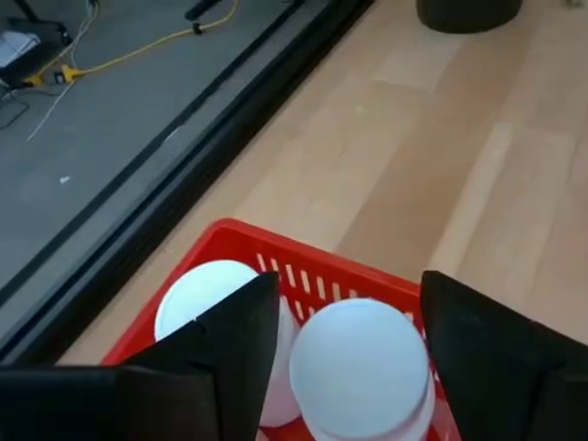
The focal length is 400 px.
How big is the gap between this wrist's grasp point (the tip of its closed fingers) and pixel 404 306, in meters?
0.027

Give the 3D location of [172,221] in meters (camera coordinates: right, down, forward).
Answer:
(-0.072, 0.000, 0.238)

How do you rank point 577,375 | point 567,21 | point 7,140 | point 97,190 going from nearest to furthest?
point 577,375 < point 567,21 < point 97,190 < point 7,140

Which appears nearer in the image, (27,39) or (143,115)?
(143,115)

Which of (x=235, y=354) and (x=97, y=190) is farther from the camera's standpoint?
(x=97, y=190)

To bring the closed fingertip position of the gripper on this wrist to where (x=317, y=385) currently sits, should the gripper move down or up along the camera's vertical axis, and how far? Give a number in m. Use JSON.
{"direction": "down", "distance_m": 0.018}

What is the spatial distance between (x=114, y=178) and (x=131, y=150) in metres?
0.169

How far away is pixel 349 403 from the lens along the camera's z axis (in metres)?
0.088

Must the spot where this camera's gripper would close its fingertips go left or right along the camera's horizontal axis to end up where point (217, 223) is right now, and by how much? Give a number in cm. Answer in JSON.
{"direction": "left", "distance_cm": 4.5}

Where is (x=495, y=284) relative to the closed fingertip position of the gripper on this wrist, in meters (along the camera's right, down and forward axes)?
(0.075, 0.009, 0.064)

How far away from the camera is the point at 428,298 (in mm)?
103

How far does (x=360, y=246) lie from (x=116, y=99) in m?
2.239

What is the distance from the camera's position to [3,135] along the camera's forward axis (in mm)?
2189

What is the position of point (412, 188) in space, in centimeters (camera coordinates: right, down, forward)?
(6.6, -1.8, 21.8)

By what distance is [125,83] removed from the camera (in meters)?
2.197

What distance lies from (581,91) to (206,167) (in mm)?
236

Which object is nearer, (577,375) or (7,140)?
(577,375)

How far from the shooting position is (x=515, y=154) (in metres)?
0.216

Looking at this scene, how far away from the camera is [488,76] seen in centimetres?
26.2

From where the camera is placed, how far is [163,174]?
24.5 cm

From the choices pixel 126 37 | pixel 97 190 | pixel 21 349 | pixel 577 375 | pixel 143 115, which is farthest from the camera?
pixel 126 37

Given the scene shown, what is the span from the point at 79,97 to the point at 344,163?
2421 mm

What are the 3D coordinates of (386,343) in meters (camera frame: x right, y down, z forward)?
(0.022, 0.030, 0.094)

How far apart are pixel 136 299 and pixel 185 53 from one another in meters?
2.322

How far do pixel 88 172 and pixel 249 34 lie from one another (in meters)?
1.119

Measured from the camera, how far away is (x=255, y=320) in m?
0.079

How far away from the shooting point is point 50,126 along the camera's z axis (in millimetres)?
2120
